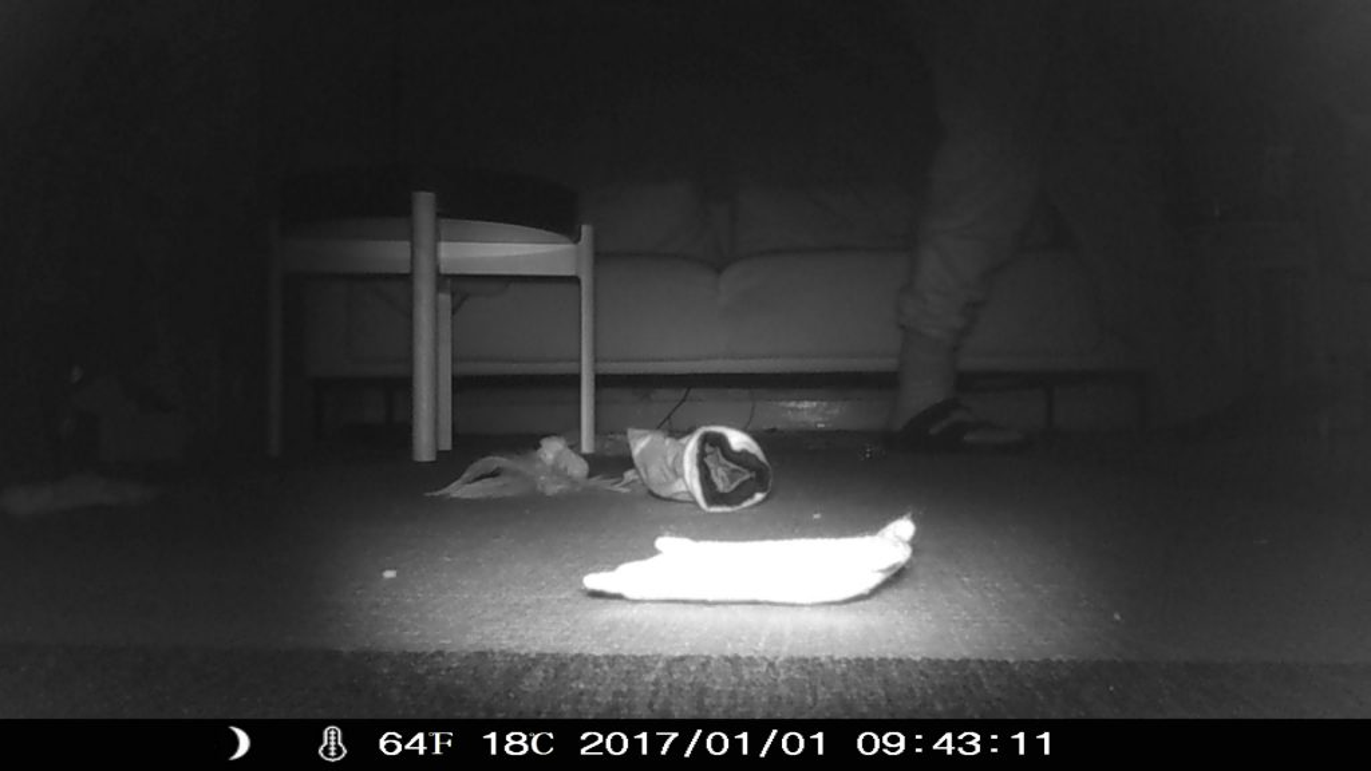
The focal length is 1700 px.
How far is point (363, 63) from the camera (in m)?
4.022
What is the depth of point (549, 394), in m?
3.876
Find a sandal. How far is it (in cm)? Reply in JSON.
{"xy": [953, 433], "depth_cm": 327.5}
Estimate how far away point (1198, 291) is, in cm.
358.8
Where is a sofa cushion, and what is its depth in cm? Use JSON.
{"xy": [820, 218], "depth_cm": 391.2}
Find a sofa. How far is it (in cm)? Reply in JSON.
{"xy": [727, 295], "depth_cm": 367.4}
